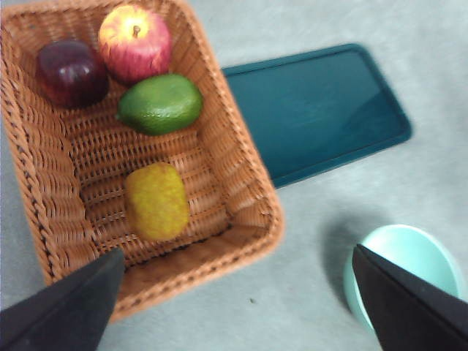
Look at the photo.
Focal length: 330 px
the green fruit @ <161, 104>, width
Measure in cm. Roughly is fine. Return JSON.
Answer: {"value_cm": 6}
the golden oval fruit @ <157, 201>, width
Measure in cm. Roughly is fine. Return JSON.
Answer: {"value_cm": 5}
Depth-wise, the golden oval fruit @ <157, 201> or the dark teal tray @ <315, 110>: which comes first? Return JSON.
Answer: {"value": "golden oval fruit"}
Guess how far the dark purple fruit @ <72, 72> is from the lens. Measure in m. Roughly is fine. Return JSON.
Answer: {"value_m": 0.30}
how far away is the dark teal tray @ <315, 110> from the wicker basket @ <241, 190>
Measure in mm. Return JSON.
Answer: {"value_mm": 174}
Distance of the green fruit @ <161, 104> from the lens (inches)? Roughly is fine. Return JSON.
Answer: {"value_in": 12}
